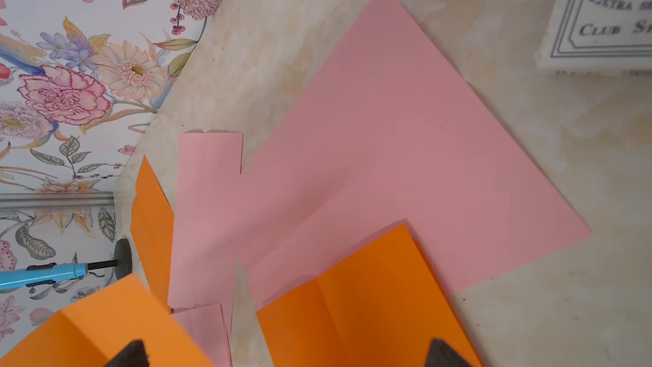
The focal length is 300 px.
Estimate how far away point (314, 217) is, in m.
0.291
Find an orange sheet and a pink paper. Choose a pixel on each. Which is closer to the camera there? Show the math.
Orange sheet: at (350, 330), depth ~ 25.3 cm
Pink paper: at (207, 153), depth ~ 45.5 cm
Comparison: 25.3 < 45.5
Closer: orange sheet
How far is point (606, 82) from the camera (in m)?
0.148
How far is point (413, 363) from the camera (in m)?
0.212
